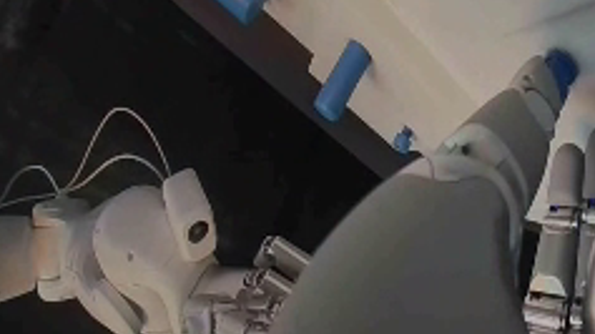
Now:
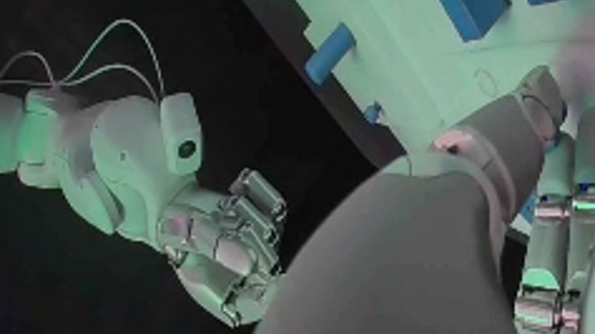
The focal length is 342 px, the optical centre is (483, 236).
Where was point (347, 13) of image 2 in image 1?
[356, 25]
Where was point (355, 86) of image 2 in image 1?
[377, 115]
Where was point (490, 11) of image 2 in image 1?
out of view
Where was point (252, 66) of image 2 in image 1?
[263, 125]
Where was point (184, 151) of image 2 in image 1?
[195, 234]
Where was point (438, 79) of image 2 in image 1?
[488, 77]
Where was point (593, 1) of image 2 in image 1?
out of view
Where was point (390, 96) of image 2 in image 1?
[422, 115]
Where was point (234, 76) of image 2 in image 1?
[246, 140]
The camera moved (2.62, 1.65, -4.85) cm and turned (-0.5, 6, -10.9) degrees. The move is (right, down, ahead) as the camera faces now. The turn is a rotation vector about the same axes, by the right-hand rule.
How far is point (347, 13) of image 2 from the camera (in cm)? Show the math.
Match in image 1: (356, 25)
Lens distortion: too large to triangulate
Estimated depth ~ 19.5 cm
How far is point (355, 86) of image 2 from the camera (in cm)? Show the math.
Match in image 1: (377, 115)
Lens distortion: too large to triangulate
Estimated depth ~ 29.6 cm
